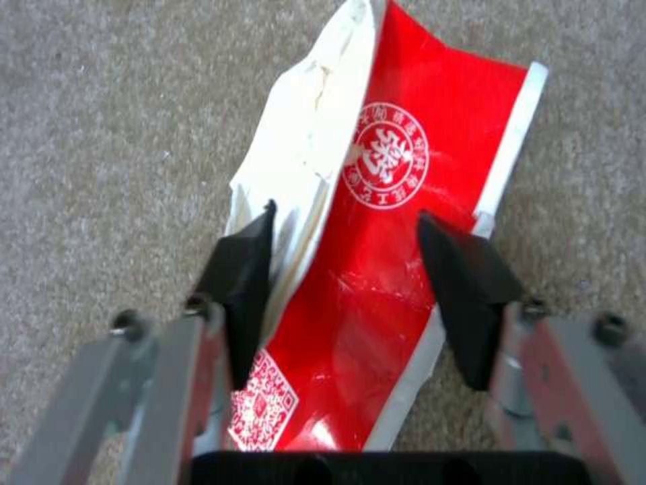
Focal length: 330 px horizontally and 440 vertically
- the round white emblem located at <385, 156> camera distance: 14.1 cm
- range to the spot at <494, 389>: 8.6 cm
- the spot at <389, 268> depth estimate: 13.2 cm
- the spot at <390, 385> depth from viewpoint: 12.4 cm
